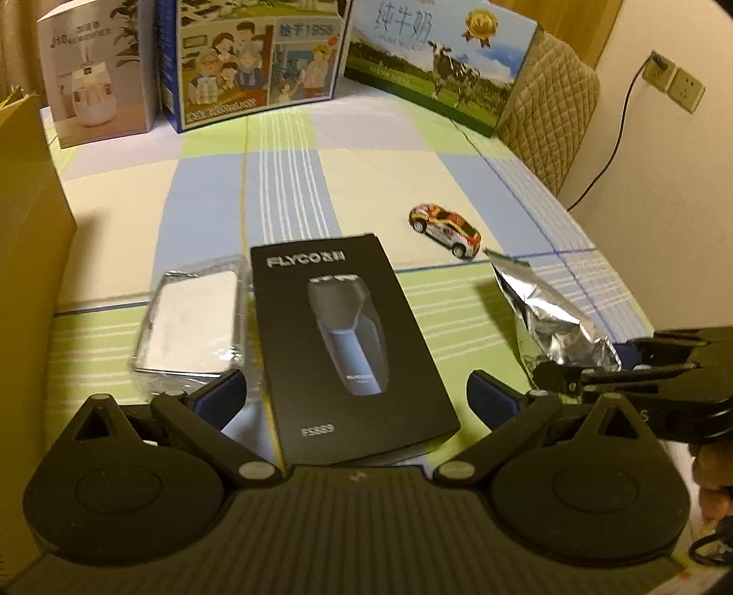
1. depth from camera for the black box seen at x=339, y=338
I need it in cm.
The black box seen at x=339, y=338 sits about 15.9 centimetres away.
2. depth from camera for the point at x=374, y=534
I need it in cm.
The point at x=374, y=534 sits about 4.4 centimetres away.
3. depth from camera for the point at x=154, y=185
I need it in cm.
The point at x=154, y=185 sits about 26.5 centimetres away.
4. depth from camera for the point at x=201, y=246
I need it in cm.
The point at x=201, y=246 sits about 23.4 centimetres away.
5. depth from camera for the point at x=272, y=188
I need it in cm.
The point at x=272, y=188 sits about 28.8 centimetres away.
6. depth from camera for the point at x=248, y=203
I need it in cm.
The point at x=248, y=203 sits about 27.0 centimetres away.
